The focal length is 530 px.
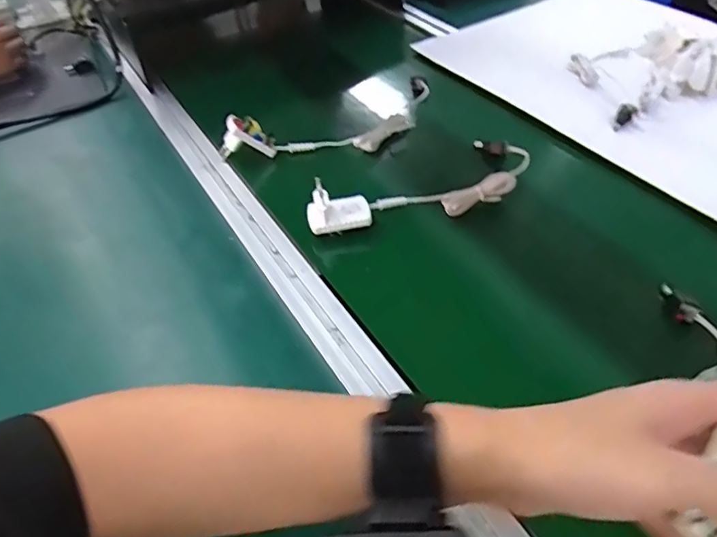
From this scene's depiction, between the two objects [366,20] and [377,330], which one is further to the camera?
[366,20]

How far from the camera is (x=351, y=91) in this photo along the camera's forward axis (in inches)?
37.52

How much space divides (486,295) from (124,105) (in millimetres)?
574

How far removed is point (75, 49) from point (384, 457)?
3.017 feet

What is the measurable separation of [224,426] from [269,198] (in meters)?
0.423

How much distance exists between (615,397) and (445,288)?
1.149 feet

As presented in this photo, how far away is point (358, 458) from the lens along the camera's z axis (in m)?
0.255

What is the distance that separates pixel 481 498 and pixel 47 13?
46.77 inches

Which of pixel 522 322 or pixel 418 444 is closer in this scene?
pixel 418 444

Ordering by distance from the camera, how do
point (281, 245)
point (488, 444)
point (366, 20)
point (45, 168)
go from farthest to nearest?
point (366, 20), point (45, 168), point (281, 245), point (488, 444)

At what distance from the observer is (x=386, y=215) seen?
1.818 ft

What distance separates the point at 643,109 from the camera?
66.0 cm

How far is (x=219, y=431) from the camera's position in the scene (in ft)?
0.890

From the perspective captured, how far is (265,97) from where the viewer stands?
0.899 m

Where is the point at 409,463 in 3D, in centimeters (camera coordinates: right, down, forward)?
(2.4, 9.0, 24.8)

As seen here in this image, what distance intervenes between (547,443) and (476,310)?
0.388 metres

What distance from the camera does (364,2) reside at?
0.914 meters

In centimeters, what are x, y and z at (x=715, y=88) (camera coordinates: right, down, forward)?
(46.3, -23.3, 68.4)

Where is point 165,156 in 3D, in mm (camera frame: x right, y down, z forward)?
(-228, -133, 632)

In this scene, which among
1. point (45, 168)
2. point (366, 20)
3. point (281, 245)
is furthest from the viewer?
point (366, 20)

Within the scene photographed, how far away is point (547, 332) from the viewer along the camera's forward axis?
64.2 cm

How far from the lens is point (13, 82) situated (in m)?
0.811

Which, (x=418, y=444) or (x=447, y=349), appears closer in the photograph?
(x=418, y=444)
